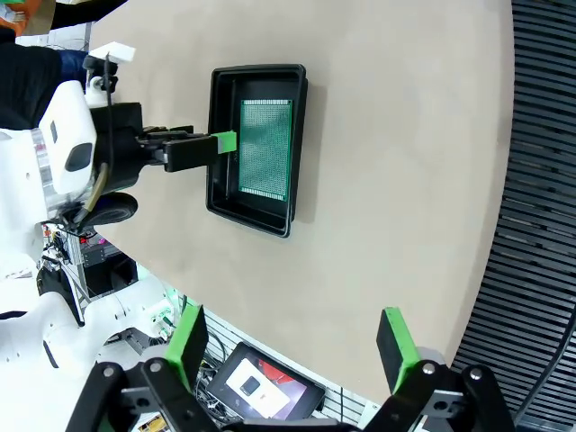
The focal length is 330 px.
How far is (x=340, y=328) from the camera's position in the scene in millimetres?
382

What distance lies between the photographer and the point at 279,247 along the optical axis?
412 mm

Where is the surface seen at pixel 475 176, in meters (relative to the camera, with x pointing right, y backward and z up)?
(0.169, -0.251, 0.043)

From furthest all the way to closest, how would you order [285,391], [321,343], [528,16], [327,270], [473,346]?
[285,391] → [321,343] → [327,270] → [473,346] → [528,16]

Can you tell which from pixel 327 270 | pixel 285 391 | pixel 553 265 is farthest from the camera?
pixel 285 391

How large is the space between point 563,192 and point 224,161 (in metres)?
0.39

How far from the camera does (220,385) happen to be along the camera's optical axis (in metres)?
0.67

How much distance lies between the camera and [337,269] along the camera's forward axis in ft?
1.20

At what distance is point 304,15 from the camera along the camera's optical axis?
30.8cm

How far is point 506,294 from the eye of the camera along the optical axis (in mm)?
234

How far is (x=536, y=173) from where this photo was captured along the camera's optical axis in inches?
7.82

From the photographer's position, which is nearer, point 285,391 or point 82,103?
point 82,103

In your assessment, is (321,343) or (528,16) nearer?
(528,16)

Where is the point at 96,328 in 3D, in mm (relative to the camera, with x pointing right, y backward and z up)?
(-509, -725, -279)

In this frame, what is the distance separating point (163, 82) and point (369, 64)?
1.198 feet

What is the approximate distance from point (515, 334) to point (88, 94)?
46.0 centimetres

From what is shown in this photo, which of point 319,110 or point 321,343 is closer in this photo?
point 319,110

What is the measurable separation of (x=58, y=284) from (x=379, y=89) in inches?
78.98

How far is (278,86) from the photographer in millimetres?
353

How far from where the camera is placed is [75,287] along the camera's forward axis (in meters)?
1.64

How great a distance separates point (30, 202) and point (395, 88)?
1.115 feet

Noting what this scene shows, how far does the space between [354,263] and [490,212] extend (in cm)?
15.7

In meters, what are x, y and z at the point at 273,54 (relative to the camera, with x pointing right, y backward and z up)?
(-0.016, -0.347, 0.203)
